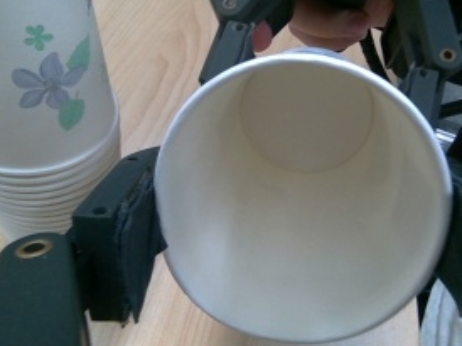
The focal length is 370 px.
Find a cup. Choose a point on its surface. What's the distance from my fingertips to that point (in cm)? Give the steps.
Where the fingertips would meet: at (280, 173), depth ~ 11.2 cm
Cup: at (304, 188), depth ~ 14.6 cm
Ahead = object depth - fingertip depth = 14.6 - 11.2 = 3.4 cm
Right of the fingertips ~ 1.2 cm
Down from the fingertips ~ 0.6 cm
Straight-line distance = sqrt(ahead**2 + right**2 + down**2) = sqrt(3.4**2 + 1.2**2 + 0.6**2) = 3.7 cm
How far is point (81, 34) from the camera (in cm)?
12.9
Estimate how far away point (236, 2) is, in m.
0.13
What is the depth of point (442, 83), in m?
0.13
